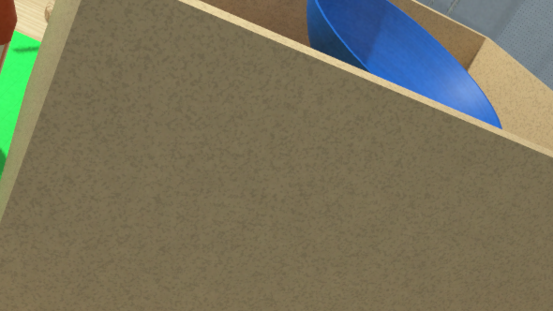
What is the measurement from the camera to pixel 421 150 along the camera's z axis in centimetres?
30.6

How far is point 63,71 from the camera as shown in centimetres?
24.6

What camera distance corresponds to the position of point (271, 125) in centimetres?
28.0

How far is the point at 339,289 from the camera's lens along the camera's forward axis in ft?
1.155

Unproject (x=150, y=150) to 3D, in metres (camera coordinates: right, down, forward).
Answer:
(-0.056, -0.002, 0.275)

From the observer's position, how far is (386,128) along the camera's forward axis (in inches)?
11.59

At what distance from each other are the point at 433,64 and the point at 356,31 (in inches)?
2.87

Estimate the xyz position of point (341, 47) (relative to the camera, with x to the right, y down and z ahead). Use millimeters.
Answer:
(41, -67, 383)

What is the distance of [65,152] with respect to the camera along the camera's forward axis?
0.874 ft

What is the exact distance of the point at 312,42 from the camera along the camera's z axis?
1.378 ft

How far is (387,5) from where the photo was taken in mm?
519

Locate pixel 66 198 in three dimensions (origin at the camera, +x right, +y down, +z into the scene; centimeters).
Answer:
(-9.6, 1.9, 28.0)

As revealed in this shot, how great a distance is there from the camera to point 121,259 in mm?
307
